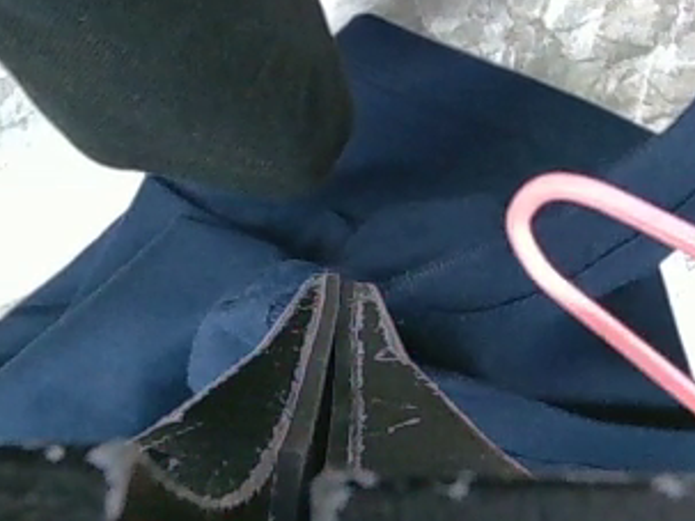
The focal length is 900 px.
<question>Give the 3D distance separating the spot at (88, 366) and the spot at (225, 441). (Unit: m)</question>
<answer>0.202m.</answer>
<question>Guess how far the spot at (510, 368) is from the lens. (Unit: m)</question>
<answer>0.244m.</answer>
<question>So how far away from us is the spot at (225, 441) in this picture in m?</question>
<answer>0.082m.</answer>
<question>Quick sanity check: the spot at (278, 423) more than 0.04m out from the camera? True or false?</question>
<answer>True.</answer>
